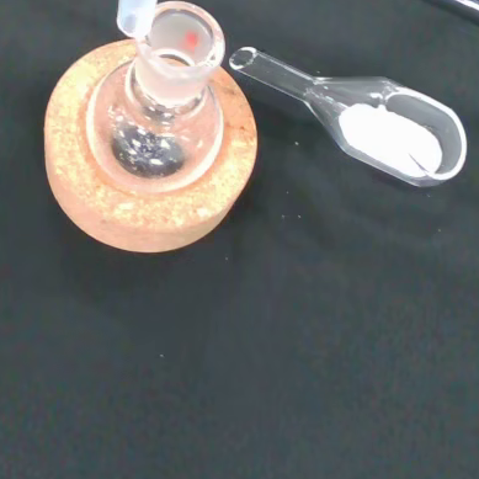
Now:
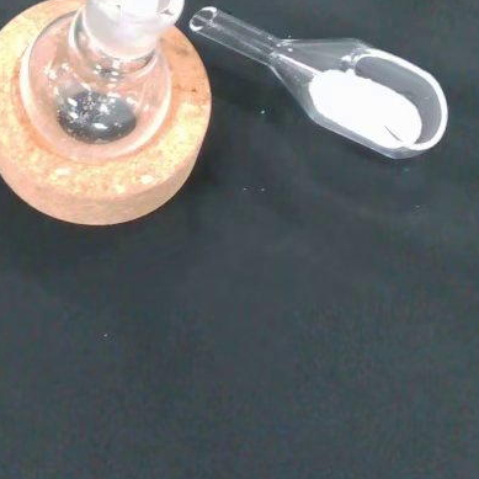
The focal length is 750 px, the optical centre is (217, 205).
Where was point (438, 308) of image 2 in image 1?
[460, 324]
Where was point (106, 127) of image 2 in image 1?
[163, 163]
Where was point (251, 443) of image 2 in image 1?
[297, 452]
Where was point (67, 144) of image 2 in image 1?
[127, 180]
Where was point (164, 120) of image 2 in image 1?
[216, 156]
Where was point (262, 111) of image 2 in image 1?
[296, 142]
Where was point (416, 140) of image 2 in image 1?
[438, 170]
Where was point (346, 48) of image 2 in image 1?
[376, 86]
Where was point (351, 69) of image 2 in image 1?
[382, 106]
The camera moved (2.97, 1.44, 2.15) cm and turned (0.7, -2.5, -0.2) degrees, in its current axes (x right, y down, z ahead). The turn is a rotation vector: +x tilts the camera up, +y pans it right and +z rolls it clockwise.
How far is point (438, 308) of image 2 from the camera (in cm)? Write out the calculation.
Match in image 1: (460, 324)
Lens distortion: small
Corrected for the turn = (460, 324) rotated by (-0.7, 2.5, 0.2) degrees = (497, 336)
Disparity in x = 497 − 438 = 59 px
Pixels from centre = 497 − 217 = 280 px
Depth = (focal length × move right − pixels from centre × move ahead) ÷ disparity = (750 × 2.97 − 280 × 2.15) ÷ 59 = (2227.5 − 602) ÷ 59 = 1625.5 ÷ 59 = 27.6 cm
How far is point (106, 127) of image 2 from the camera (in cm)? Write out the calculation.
Match in image 1: (163, 163)
Lens distortion: small
Corrected for the turn = (163, 163) rotated by (-0.7, 2.5, 0.2) degrees = (196, 172)
Disparity in x = 196 − 106 = 90 px
Pixels from centre = 196 − 217 = -21 px
Depth = (focal length × move right − pixels from centre × move ahead) ÷ disparity = (750 × 2.97 − (-21) × 2.15) ÷ 90 = (2227.5 − (-45.15)) ÷ 90 = 2272.65 ÷ 90 = 25.3 cm
